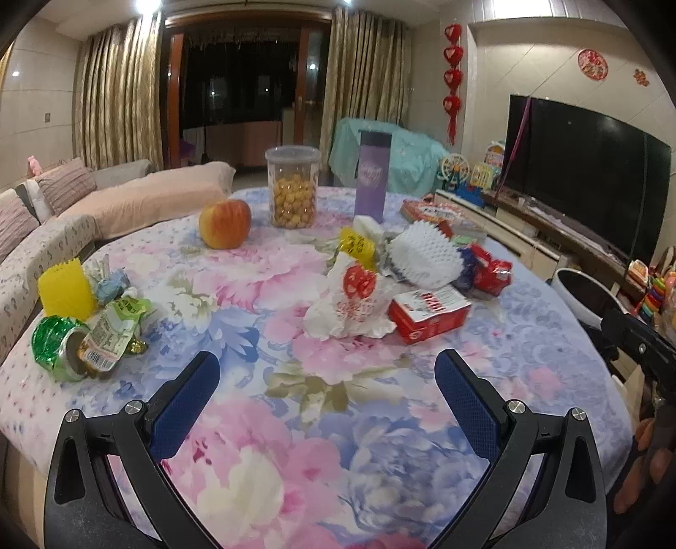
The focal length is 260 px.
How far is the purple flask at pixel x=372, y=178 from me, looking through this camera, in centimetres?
The purple flask at pixel x=372, y=178 sits 47.6 centimeters from the camera.
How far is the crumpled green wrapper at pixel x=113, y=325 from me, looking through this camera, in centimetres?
The crumpled green wrapper at pixel x=113, y=325 sits 19.9 centimeters from the camera.
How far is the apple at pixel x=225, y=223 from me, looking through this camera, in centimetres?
The apple at pixel x=225, y=223 sits 37.7 centimeters from the camera.
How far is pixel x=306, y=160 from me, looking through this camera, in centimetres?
Pixel x=306, y=160 sits 42.4 centimeters from the camera.
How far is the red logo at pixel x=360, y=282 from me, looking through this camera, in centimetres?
The red logo at pixel x=360, y=282 sits 23.6 centimeters from the camera.
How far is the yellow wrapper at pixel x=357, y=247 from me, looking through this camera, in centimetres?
The yellow wrapper at pixel x=357, y=247 sits 32.4 centimeters from the camera.
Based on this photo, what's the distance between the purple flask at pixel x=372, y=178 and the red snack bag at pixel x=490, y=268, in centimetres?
The purple flask at pixel x=372, y=178 and the red snack bag at pixel x=490, y=268 sit about 28.6 centimeters from each other.
